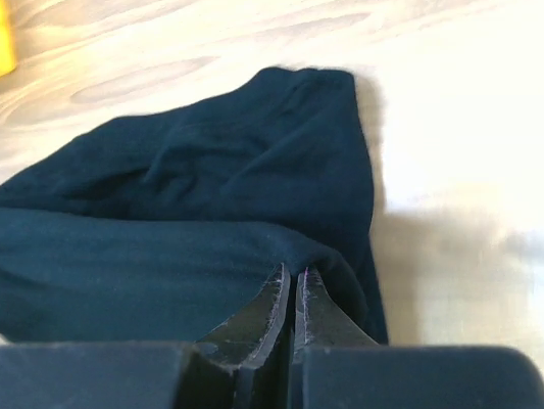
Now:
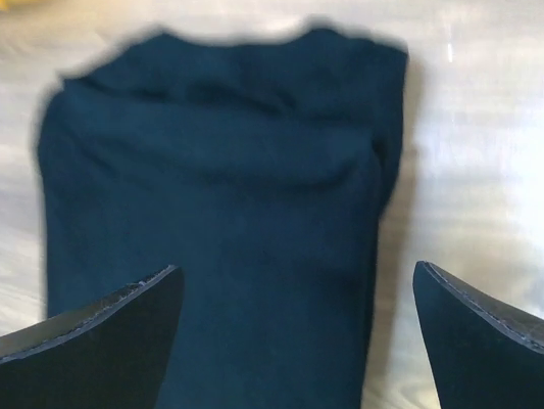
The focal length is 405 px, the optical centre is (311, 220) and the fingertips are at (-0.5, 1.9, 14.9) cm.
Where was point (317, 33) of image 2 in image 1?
[265, 72]
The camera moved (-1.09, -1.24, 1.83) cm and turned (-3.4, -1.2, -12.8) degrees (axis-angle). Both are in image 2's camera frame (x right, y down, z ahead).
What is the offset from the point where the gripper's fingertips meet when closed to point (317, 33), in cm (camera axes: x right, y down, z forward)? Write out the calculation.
Match in image 1: (265, 72)
Lens distortion: small
With the camera's turn undone = (265, 72) rotated by (3.4, 1.2, 12.8) degrees = (310, 39)
Parallax in x = 310 − 317 = -7 px, too small to triangulate
Estimated depth ≈ 23.8 cm
Right of the camera = (x − centre x) × depth ÷ focal length = (317 − 311) × 23.8 ÷ 405 = 0.4 cm
Down from the camera = (y − centre y) × depth ÷ focal length = (33 − 220) × 23.8 ÷ 405 = -11.0 cm
From the fingertips = (right, down, depth) − fingertips = (0.4, -11.0, 23.8) − (-0.5, 1.9, 14.9) = (0.9, -12.9, 8.9) cm
Would the fingertips close on that exact spot? no
